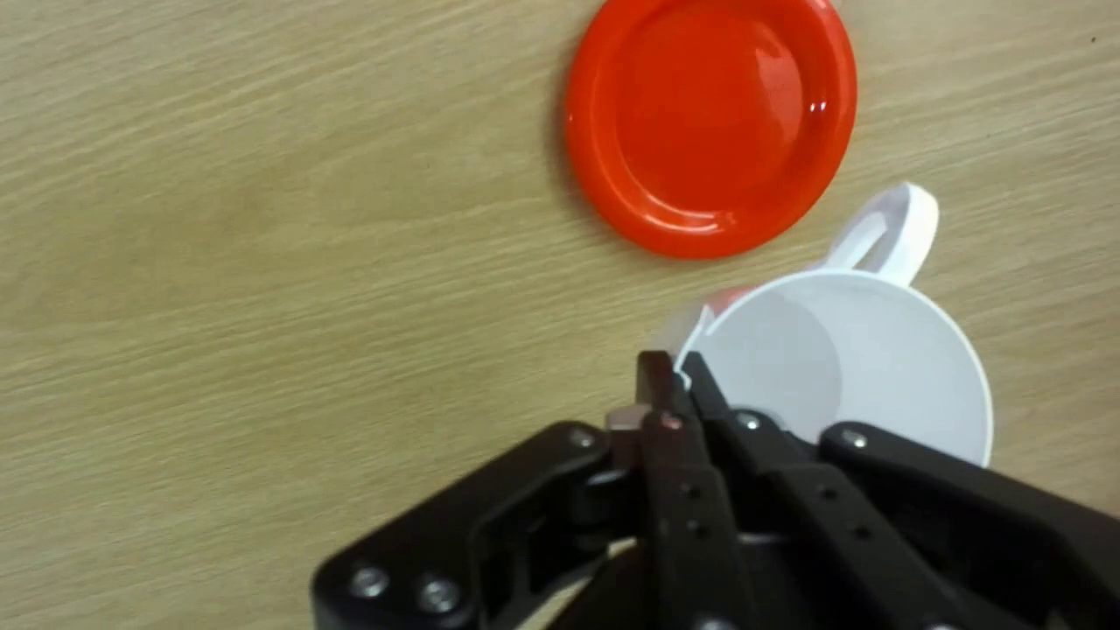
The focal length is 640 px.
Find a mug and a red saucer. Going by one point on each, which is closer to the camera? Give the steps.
Mug: pixel (829, 346), depth ≈ 18.5 cm
Red saucer: pixel (710, 103), depth ≈ 29.4 cm
Compare the depths: 18.5 < 29.4
Closer to the camera: mug
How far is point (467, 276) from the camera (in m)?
0.313
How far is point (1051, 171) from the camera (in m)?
0.324
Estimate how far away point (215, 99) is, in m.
0.277
